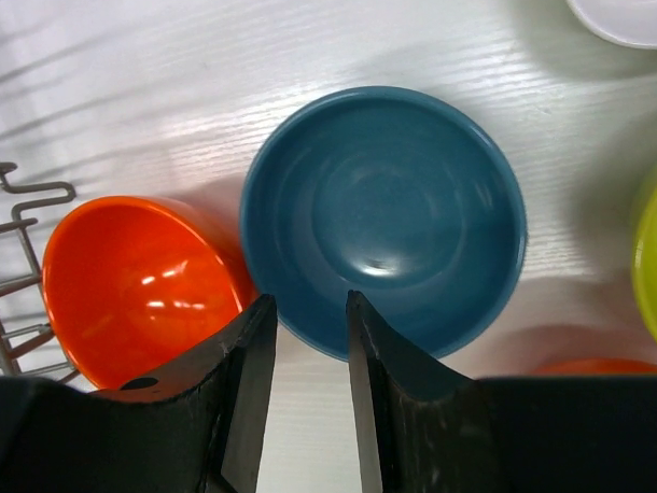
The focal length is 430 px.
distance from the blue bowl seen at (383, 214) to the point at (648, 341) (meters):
0.135
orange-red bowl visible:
True.
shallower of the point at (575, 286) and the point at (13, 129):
point at (575, 286)
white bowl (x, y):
(626, 5)
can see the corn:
False.
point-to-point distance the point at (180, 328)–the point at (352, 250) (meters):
0.100
